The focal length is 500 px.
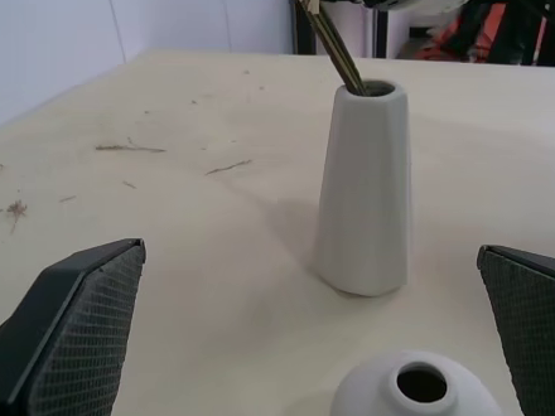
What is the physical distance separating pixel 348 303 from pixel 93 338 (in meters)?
0.252

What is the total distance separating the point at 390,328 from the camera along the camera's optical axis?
11.44 inches

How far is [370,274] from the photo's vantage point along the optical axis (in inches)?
12.09

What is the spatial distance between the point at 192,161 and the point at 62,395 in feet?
1.461

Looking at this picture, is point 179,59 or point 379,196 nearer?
point 379,196

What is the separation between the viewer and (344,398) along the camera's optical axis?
0.563 ft

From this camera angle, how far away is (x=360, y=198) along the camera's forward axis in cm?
29.1

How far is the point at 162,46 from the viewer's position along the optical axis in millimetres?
917

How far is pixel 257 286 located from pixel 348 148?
0.370ft

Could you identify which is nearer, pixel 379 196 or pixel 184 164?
pixel 379 196

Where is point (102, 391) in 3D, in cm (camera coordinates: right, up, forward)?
(-2.7, -2.9, 7.7)

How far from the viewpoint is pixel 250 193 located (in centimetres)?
43.9

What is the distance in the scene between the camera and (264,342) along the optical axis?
289mm

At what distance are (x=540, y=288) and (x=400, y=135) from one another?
208mm

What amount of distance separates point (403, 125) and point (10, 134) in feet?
1.687

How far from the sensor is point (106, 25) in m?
0.801

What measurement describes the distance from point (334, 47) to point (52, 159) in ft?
1.243

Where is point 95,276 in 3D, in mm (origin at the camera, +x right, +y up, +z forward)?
(-28, -11, 77)

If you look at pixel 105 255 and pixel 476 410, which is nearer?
pixel 105 255

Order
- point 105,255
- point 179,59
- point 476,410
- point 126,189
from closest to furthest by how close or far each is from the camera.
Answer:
1. point 105,255
2. point 476,410
3. point 126,189
4. point 179,59

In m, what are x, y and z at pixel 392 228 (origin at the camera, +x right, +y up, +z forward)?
(0.069, -0.013, 0.300)

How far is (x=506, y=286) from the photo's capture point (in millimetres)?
94

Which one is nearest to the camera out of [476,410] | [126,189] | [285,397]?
[476,410]
